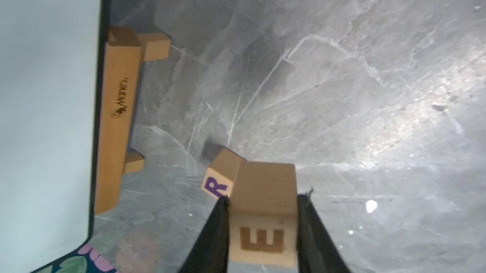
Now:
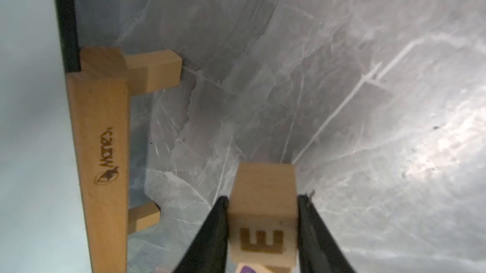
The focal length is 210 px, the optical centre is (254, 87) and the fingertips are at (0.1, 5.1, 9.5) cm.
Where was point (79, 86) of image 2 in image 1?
[113, 48]
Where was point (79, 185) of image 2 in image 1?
[94, 120]
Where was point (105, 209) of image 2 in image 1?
[114, 137]
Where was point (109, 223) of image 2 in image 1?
[114, 149]
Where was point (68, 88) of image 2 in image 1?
[102, 49]
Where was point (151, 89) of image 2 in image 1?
[147, 59]
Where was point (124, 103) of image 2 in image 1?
[137, 63]
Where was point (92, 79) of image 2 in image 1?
[121, 45]
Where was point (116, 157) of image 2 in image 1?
[126, 98]
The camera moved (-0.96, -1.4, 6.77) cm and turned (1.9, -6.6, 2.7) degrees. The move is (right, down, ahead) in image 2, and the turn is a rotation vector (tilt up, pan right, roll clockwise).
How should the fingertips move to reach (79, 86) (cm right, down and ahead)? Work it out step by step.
Match in image 1: (113, 48)
Lens distortion: small
Corrected for the turn = (113, 48) rotated by (-1.9, 6.6, -2.7) degrees = (145, 63)
Disparity in x = 145 - 79 = 66 px
Pixels from centre = 145 - 254 = -109 px
Depth = (focal length * move right - pixels from centre * move ahead) / disparity = (210 * (-0.96) - (-109) * 6.77) / 66 = (-201.6 - (-737.93)) / 66 = 536.33 / 66 = 8.1 cm
Right of the camera = (x - centre x) * depth / focal length = (79 - 254) * 8.1 / 210 = -6.8 cm
Down from the camera = (y - centre y) * depth / focal length = (86 - 87) * 8.1 / 210 = 0.0 cm
Offset = (right, down, depth) - fingertips = (-6.8, 0.0, 8.1) - (0.1, 5.1, 9.5) = (-6.9, -5.1, -1.4) cm
Between the fingers? no
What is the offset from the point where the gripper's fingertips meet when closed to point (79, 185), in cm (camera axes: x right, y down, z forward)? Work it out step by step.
Match in image 1: (94, 120)
Lens distortion: small
Corrected for the turn = (94, 120) rotated by (-1.9, 6.6, -2.7) degrees = (130, 131)
Disparity in y = 131 - 185 = -54 px
Pixels from centre = 131 - 87 = 44 px
Depth = (focal length * move down - pixels from centre * move ahead) / disparity = (210 * (-1.4) - 44 * 6.77) / (-54) = (-294 - 297.88) / (-54) = -591.88 / (-54) = 11.0 cm
Right of the camera: about -9.2 cm
Down from the camera: about 4.8 cm
Offset = (right, down, depth) - fingertips = (-9.2, 4.8, 11.0) - (0.1, 5.1, 9.5) = (-9.3, -0.3, 1.5) cm
Between the fingers? no
